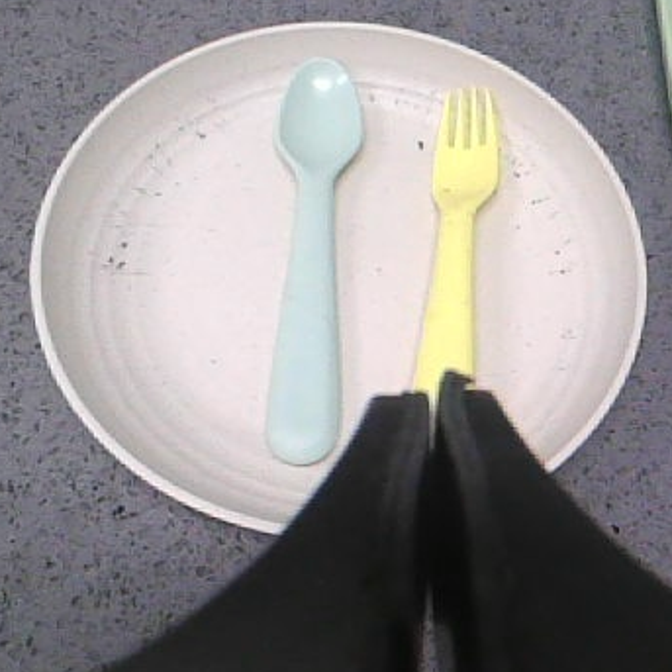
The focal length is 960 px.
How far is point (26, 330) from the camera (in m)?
0.315
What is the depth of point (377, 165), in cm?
36.8
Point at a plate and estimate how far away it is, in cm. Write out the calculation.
Position in the image: (161, 241)
Edge pixels: (40, 331), (628, 198)
Apparent size = √((628 - 40)² + (331 - 198)²) = 603 px
True size ≈ 19.7 cm
Distance = focal length × true size / apparent size = 960 × 19.7 / 603 = 31.4 cm
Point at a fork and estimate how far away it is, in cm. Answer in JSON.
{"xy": [465, 153], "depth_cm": 36.5}
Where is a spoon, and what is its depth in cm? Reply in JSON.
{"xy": [322, 124], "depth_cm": 36.2}
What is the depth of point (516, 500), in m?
0.088
